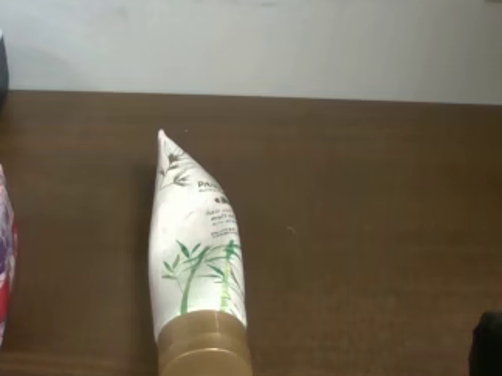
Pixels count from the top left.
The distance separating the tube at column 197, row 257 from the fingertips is 20 cm.
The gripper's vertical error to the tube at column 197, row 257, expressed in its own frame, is 10 cm down.
